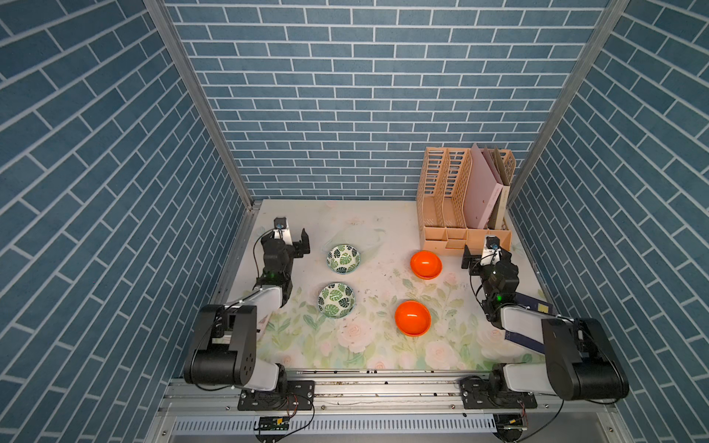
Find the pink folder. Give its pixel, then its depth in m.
(485, 186), 0.875 m
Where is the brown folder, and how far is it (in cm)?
(498, 212), 95.7 cm
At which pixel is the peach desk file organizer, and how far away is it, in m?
(509, 160), 1.045 m
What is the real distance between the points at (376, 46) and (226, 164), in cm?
71.1
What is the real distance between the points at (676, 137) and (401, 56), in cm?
68.3
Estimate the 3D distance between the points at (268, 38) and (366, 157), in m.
0.495
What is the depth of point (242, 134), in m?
1.013
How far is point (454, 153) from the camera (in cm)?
107.5
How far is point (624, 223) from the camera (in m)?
0.706
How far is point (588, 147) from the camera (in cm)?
82.1
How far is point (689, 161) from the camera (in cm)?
56.5
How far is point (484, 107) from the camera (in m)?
0.933
